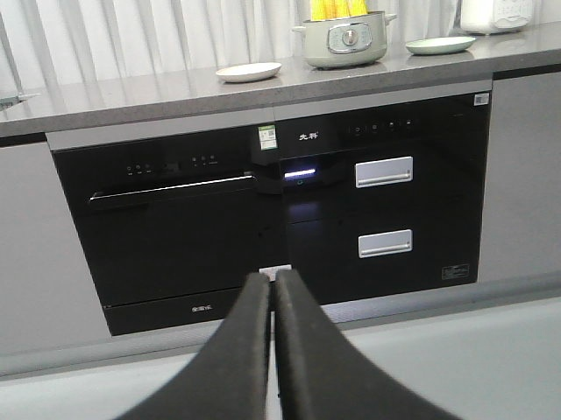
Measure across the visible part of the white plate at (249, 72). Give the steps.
Actual span ≈ 17.1 cm
Endpoints: (218, 76), (279, 69)
Apparent span = √((279 - 218)² + (76 - 69)²) = 61 px
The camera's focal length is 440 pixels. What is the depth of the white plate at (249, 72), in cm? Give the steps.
Depth = focal length · actual span / apparent span = 440 · 17.1 / 61 = 123.3 cm
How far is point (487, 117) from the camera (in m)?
1.20
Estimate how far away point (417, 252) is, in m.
1.36
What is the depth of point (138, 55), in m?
1.66
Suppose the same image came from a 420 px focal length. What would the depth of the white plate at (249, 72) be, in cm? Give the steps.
Depth = focal length · actual span / apparent span = 420 · 17.1 / 61 = 117.7 cm
